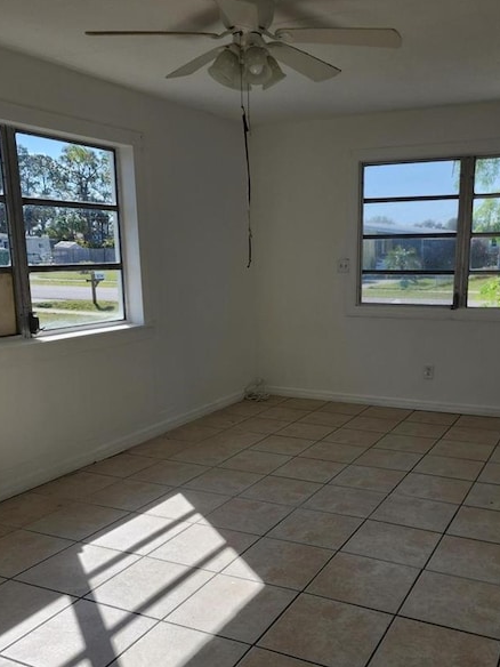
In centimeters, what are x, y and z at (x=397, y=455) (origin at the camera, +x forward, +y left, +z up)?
(396, -98, -80)

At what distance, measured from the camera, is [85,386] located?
13.0 ft

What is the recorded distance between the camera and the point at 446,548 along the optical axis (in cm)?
266

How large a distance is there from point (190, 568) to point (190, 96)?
3171mm

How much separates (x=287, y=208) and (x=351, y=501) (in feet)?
9.78

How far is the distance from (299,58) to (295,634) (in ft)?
7.74

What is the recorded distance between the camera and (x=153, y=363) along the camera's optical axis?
4523mm

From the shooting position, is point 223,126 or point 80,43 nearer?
point 80,43

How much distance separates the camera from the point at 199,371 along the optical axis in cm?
501

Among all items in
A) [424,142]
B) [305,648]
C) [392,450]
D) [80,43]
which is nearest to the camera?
[305,648]

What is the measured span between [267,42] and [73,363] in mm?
2141

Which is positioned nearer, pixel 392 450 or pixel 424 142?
pixel 392 450

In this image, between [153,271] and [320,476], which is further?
[153,271]

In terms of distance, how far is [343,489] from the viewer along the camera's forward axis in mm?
3403

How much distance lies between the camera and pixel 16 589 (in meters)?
2.49

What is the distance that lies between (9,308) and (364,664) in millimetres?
2670

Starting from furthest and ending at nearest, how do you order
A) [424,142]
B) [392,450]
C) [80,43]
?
[424,142], [392,450], [80,43]

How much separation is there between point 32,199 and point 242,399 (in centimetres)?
259

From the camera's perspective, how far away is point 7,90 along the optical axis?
3.44m

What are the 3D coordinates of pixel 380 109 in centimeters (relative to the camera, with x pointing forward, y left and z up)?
(481, -100, 170)

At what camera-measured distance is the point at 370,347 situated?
5228mm

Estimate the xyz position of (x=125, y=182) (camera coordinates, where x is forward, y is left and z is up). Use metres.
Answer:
(4.30, 0.82, 1.00)

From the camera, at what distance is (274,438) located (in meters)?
4.43
